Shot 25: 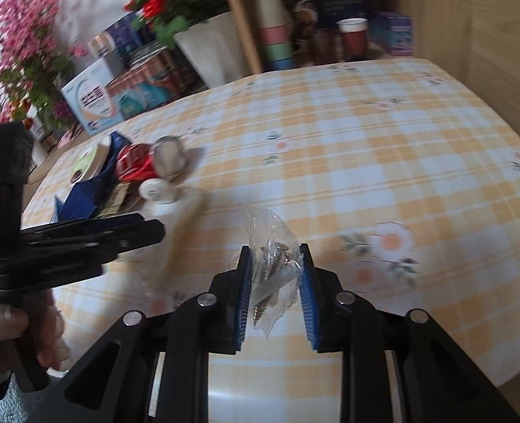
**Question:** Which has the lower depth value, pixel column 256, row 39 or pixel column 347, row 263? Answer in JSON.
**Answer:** {"value": "pixel column 347, row 263"}

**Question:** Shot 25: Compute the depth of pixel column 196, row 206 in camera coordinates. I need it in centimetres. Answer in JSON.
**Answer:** {"value_cm": 26.6}

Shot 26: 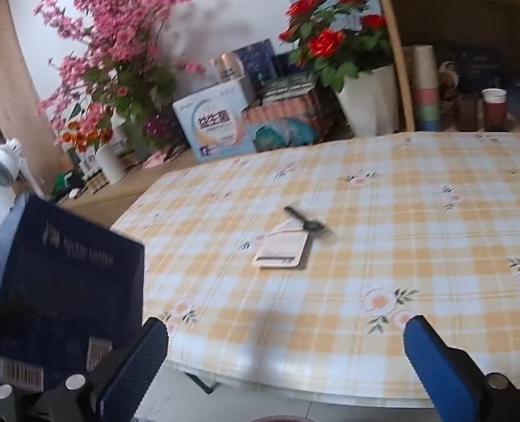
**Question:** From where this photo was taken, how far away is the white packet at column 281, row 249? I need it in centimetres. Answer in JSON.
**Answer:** {"value_cm": 40.6}

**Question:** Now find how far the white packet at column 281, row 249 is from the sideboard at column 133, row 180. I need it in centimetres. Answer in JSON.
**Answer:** {"value_cm": 104.5}

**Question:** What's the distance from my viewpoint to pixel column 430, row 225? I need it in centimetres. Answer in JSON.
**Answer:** {"value_cm": 36.2}

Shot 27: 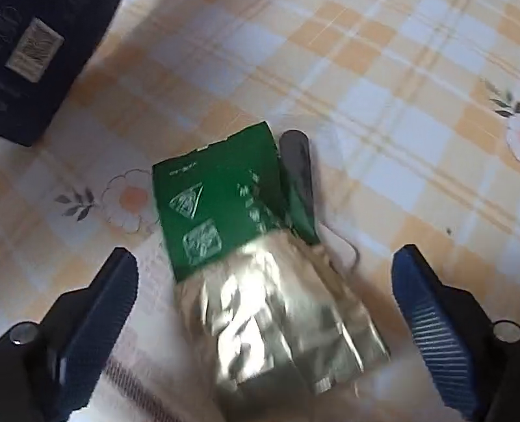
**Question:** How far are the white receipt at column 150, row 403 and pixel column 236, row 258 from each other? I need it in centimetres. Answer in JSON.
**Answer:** {"value_cm": 6.1}

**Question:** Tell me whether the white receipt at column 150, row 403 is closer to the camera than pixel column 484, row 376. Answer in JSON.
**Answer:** {"value": false}

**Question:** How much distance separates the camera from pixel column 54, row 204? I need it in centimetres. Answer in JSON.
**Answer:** {"value_cm": 17.2}

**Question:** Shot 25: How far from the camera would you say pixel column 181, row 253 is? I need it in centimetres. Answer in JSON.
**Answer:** {"value_cm": 23.4}

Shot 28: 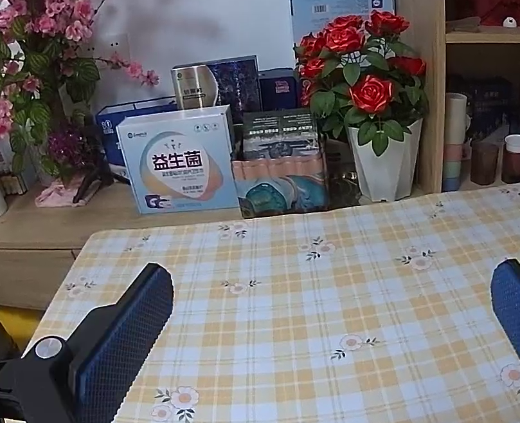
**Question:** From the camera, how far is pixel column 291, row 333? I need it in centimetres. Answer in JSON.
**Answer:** {"value_cm": 56.0}

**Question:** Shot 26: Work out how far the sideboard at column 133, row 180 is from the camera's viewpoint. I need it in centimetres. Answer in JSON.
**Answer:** {"value_cm": 124.1}

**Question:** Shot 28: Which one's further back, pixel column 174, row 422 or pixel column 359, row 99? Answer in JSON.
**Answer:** {"value": "pixel column 359, row 99"}

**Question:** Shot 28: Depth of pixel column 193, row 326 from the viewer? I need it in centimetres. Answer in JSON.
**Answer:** {"value_cm": 59.8}

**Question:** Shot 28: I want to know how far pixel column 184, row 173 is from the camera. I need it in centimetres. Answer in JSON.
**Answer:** {"value_cm": 92.6}

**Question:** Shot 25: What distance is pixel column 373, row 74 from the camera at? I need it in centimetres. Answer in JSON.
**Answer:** {"value_cm": 36.9}

